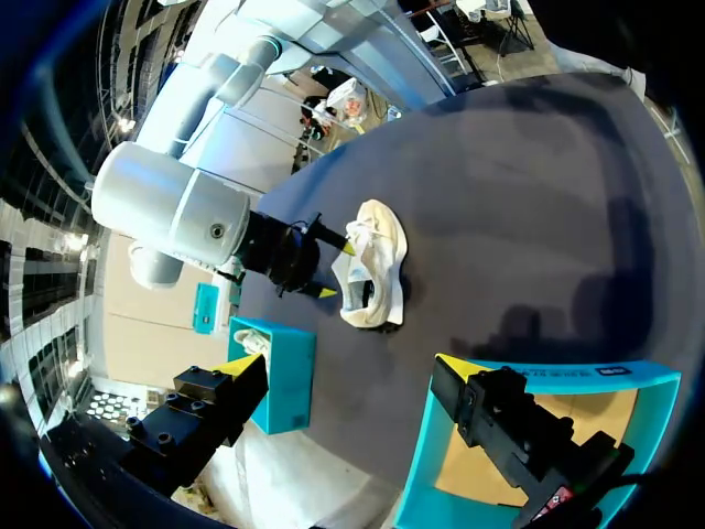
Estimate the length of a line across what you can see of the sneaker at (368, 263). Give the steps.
Actual size ≈ 13.3 cm
Edges: (334, 261), (400, 266)
Size in pixels = √((400 - 334)² + (266 - 261)²) = 66 px
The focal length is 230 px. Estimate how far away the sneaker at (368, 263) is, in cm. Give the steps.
Depth = focal length × actual size / size in pixels = 230 × 13.3 / 66 = 46.3 cm
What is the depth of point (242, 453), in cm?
257.5
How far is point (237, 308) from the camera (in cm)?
191.8
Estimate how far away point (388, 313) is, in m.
0.441
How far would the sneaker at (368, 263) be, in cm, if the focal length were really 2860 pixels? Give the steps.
Depth = focal length × actual size / size in pixels = 2860 × 13.3 / 66 = 576.3 cm
